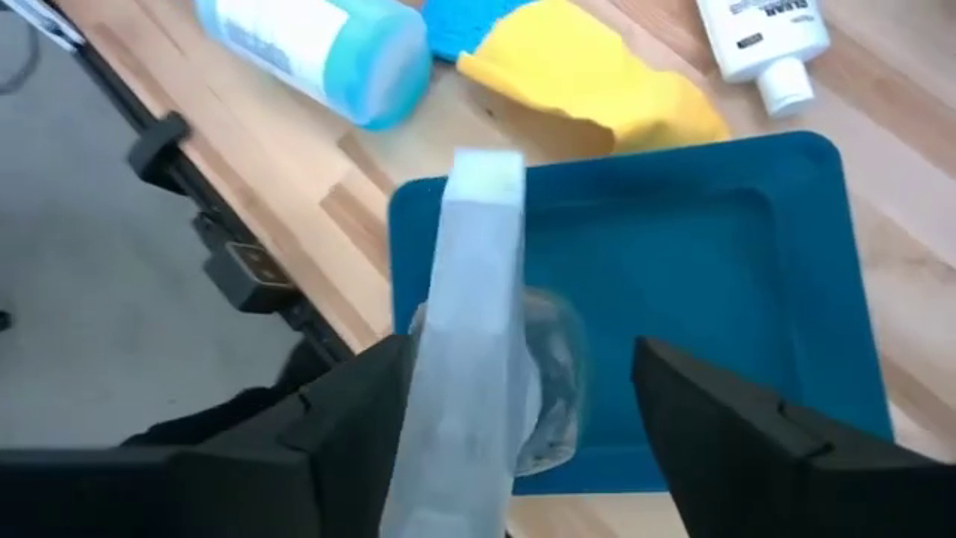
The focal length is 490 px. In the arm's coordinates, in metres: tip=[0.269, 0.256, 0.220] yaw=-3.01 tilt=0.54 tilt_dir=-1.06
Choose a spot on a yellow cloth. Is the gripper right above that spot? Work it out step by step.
Yellow cloth: at (553, 59)
Going straight down, the gripper lands at: (566, 346)
Offset right in the picture ≈ -0.004 m
Offset up in the picture ≈ 0.199 m
Picture right, in the arm's axes = (cos(yaw), sin(yaw)) = (cos(-3.01), sin(-3.01)) = (-0.991, -0.131)
Picture up, in the arm's axes = (-sin(yaw), cos(yaw)) = (0.131, -0.991)
Move = offset right × picture right + offset up × picture up = -0.004 × (-0.991, -0.131) + 0.199 × (0.131, -0.991) = (0.030, -0.197) m
Target = tip + move = (0.269, 0.256) + (0.030, -0.197) = (0.299, 0.059) m
Distance to move = √(0.030² + (-0.197)²) = 0.199 m
Lined up (within 0.02 m)? 0.199 ≥ 0.02, so no
